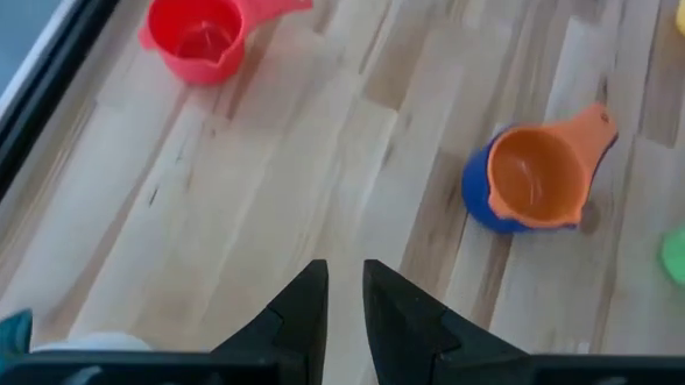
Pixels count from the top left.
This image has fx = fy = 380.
which way does the orange measuring cup near column 528, row 176 need to move to get to the red cup near column 197, row 29? left or right? Answer: left
With the red cup near column 197, row 29 as the fixed target, is the orange measuring cup near column 528, row 176 moved down or up in the image? Answer: up
